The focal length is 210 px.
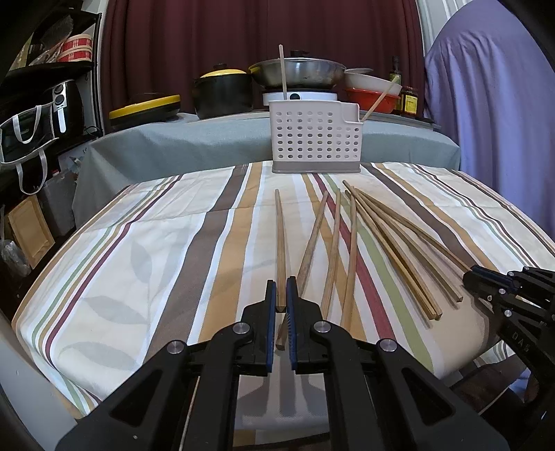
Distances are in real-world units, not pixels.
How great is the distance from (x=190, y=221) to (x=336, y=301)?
20.5cm

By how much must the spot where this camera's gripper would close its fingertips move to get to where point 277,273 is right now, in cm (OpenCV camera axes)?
(-0.2, -0.1, 4.6)

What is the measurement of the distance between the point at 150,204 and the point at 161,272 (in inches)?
8.08

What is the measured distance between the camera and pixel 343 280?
6.65 inches

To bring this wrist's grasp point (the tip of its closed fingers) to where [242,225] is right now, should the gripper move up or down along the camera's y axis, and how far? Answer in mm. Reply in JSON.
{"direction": "up", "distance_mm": 44}

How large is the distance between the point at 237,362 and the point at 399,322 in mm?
123

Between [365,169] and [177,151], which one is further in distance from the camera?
[177,151]

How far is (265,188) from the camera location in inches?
13.57

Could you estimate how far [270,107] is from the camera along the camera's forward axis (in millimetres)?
346

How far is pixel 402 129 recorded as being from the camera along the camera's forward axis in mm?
530

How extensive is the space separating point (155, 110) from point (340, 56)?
90.0 centimetres

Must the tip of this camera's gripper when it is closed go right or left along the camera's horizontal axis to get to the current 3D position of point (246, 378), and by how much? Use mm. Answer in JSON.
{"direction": "left", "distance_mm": 20}

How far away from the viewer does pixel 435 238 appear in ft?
0.69

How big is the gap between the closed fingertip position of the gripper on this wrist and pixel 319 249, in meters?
0.09

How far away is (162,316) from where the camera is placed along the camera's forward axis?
0.465 ft

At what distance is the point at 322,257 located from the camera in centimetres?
19.5

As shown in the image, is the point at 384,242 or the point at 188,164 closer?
the point at 384,242

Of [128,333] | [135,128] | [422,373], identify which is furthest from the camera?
[135,128]

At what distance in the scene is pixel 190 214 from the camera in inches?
11.09

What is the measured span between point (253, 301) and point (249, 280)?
23 mm

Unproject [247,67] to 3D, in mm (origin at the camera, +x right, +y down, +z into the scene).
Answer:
(-163, -831, 815)

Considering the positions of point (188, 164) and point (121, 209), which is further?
point (188, 164)

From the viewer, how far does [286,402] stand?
91 millimetres

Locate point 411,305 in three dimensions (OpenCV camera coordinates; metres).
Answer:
(0.105, 0.057, 0.139)

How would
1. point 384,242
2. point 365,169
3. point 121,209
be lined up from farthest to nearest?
point 365,169 → point 121,209 → point 384,242

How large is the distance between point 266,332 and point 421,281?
15.1 cm

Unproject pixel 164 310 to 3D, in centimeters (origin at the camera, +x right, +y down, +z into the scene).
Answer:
(-9.5, 6.3, 14.7)
